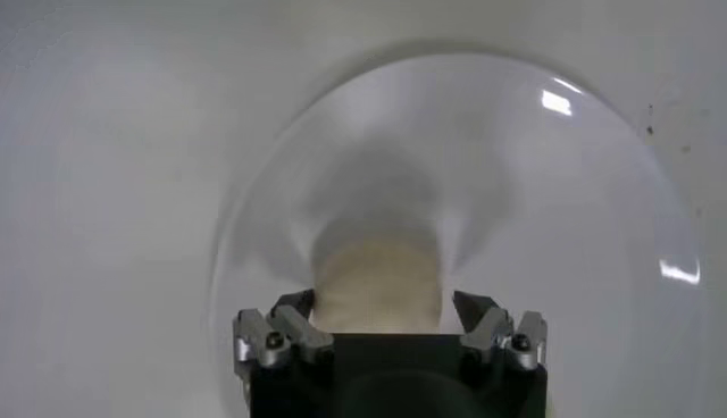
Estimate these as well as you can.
Measured from the camera, the spot at (375,350) is 15.4 centimetres away.
Measured from the camera, the spot at (409,385) is 12.9 centimetres away.
Measured from the camera, the spot at (636,157) is 25.5 centimetres away.
Measured from the camera, the spot at (669,56) is 27.6 centimetres away.
Measured from the camera, the spot at (495,367) is 14.7 centimetres away.
